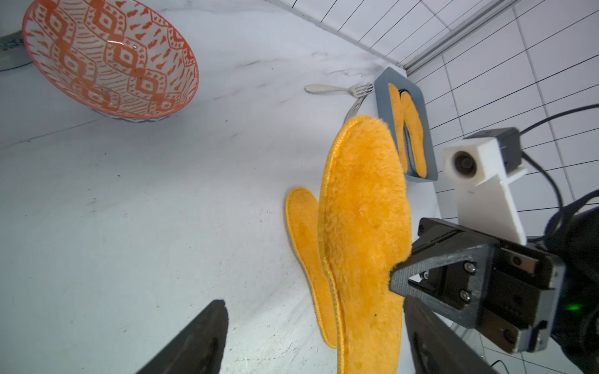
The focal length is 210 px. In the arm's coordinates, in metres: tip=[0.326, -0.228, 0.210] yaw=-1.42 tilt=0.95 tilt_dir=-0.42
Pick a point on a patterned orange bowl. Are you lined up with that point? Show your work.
Patterned orange bowl: pixel (113, 55)
Going straight down, the gripper lands at: (208, 274)
Offset right in the picture ≈ -0.122 m
Offset up in the picture ≈ 0.209 m
Picture right, in the arm's axes = (cos(yaw), sin(yaw)) = (cos(-1.42), sin(-1.42)) = (0.150, -0.989)
Picture up, in the arm's axes = (-sin(yaw), cos(yaw)) = (0.989, 0.150)
Move = offset right × picture right + offset up × picture up = -0.122 × (0.150, -0.989) + 0.209 × (0.989, 0.150) = (0.188, 0.152) m
Target = tip + move = (0.326, -0.228) + (0.188, 0.152) = (0.514, -0.076) m
Length of the move = √(0.188² + 0.152²) = 0.242 m
Lined up (within 0.02 m)? 0.242 ≥ 0.02, so no
